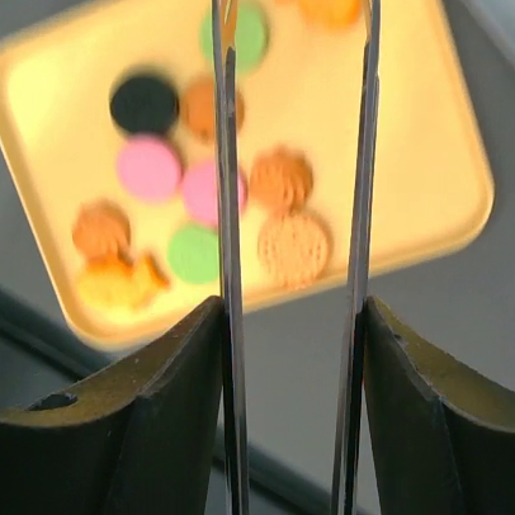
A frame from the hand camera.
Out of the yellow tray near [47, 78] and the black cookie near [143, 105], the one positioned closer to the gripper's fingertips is the black cookie.
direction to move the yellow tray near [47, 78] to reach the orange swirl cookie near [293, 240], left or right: right
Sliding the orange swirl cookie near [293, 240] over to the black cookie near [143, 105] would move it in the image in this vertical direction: up.
